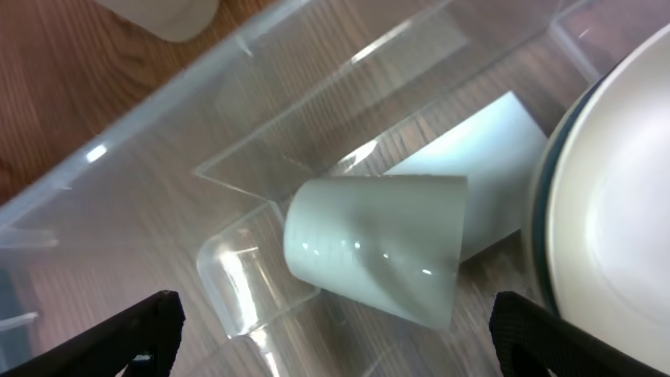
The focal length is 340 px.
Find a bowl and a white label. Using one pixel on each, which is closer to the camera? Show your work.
Bowl: pixel (619, 209), depth ~ 17.4 cm
White label: pixel (482, 157), depth ~ 21.0 cm
Depths: 17.4 < 21.0
Answer: bowl
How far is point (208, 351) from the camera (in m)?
0.243
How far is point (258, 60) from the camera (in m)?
0.256
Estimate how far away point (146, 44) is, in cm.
28.3
